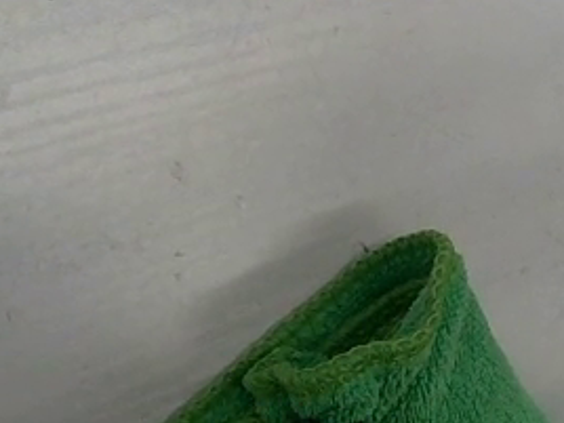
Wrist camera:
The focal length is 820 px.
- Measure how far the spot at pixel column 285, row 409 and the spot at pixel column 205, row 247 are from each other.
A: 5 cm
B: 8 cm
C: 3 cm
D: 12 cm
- C
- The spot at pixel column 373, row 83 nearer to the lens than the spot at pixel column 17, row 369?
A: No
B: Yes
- A
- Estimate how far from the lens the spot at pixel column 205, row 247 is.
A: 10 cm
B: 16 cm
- B
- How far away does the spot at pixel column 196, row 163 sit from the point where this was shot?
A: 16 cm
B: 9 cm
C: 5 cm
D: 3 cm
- A
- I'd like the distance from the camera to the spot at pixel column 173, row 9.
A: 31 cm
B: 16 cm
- B
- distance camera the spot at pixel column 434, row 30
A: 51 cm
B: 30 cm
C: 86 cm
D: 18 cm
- D
